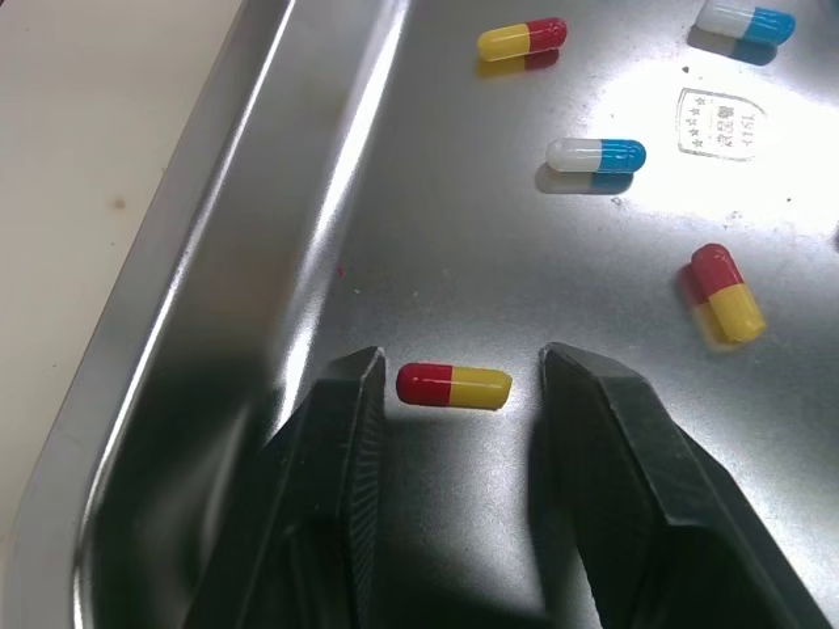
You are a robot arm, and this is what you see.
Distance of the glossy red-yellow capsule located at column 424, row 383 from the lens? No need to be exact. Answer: 4 inches
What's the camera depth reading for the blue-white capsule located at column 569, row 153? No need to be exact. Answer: 4 inches
